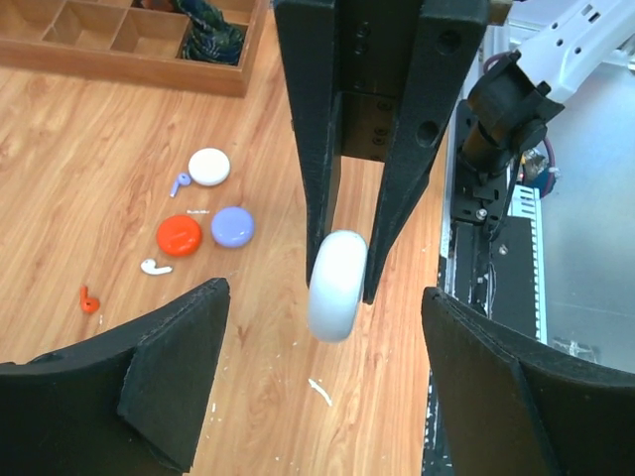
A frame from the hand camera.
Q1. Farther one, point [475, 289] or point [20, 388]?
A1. Point [475, 289].

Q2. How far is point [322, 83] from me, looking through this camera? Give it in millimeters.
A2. 143 mm.

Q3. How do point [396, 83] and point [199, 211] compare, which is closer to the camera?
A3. Point [396, 83].

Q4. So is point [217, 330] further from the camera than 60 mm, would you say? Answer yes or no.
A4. Yes.

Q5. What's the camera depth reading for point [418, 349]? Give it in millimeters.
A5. 420 mm.

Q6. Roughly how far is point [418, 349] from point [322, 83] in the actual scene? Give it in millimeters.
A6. 344 mm.

